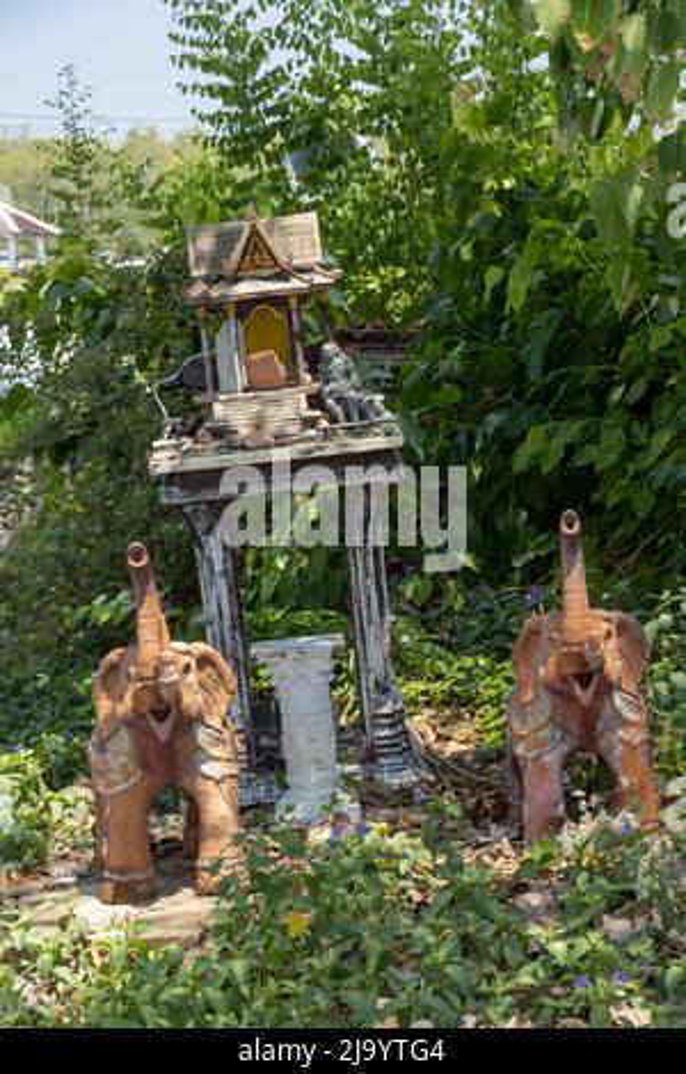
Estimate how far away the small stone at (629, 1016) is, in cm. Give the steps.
Opposite edges: (610, 1014), (652, 1018)
Physical size ≈ 8.3 cm
Size in pixels = √((652 - 610)² + (1018 - 1014)²) = 42 px
Focal length ≈ 1690 px
Depth = focal length · physical size / size in pixels = 1690 · 8.3 / 42 = 334.0 cm
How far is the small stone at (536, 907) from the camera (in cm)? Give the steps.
Opposite edges: (514, 904), (554, 904)
Physical size ≈ 9.0 cm
Size in pixels = 554 - 514 = 40 px
Depth = focal length · physical size / size in pixels = 1690 · 9.0 / 40 = 380.2 cm
